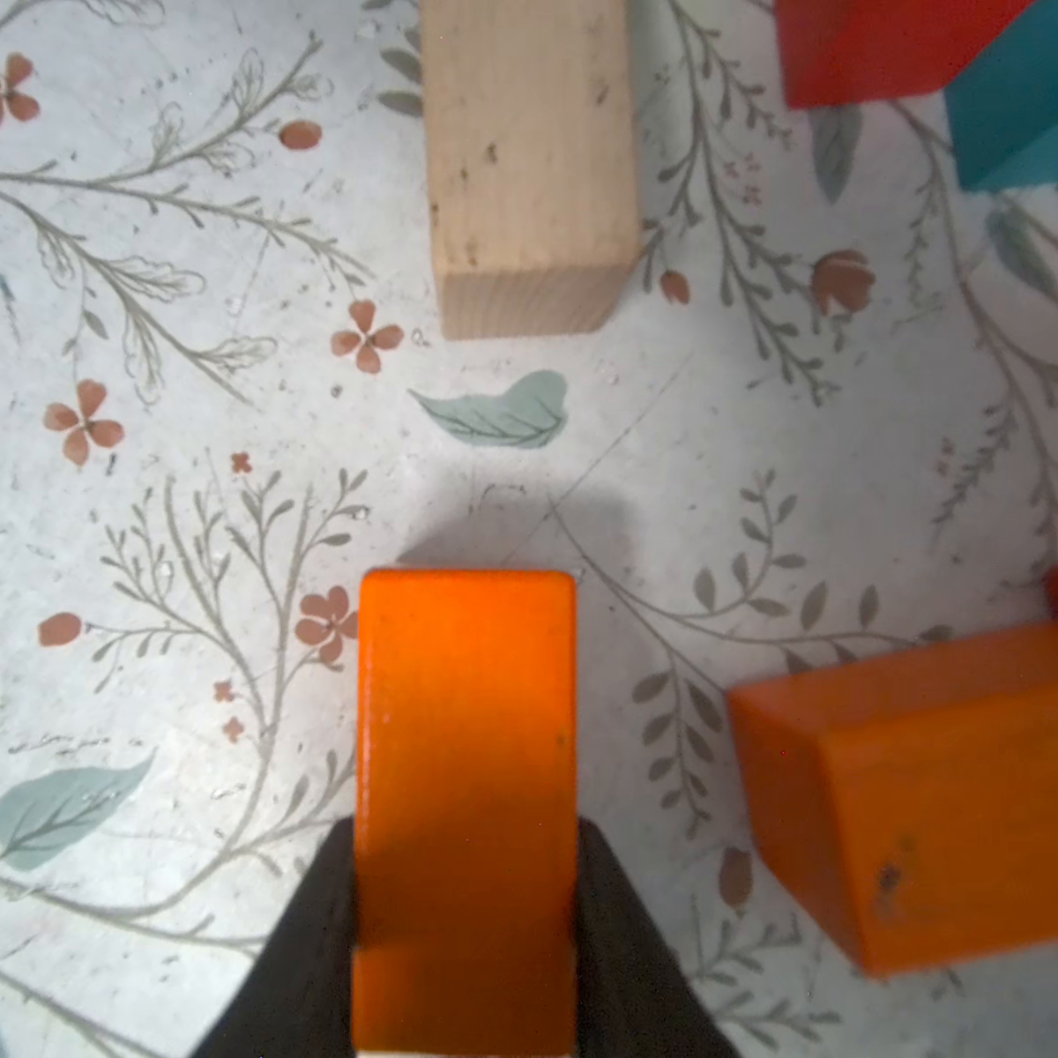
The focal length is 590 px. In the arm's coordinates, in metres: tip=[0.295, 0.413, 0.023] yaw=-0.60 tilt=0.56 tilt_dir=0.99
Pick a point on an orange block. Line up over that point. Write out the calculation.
Orange block: pixel (467, 733)
Going straight down, the gripper lands at: (474, 857)
Offset right in the image ~ -0.001 m
Offset up in the image ~ 0.022 m
Image right, in the arm's axes = (cos(yaw), sin(yaw)) = (cos(-0.60), sin(-0.60)) = (0.825, -0.565)
Image up, in the arm's axes = (-sin(yaw), cos(yaw)) = (0.565, 0.825)
Move = offset right * image right + offset up * image up = -0.001 * (0.825, -0.565) + 0.022 * (0.565, 0.825) = (0.012, 0.019) m
Target = tip + move = (0.295, 0.413) + (0.012, 0.019) = (0.307, 0.432) m
Length of the move = sqrt(0.012**2 + 0.019**2) = 0.022 m
Lined up before moving (within 0.02 m)? 0.022 >= 0.02, so no
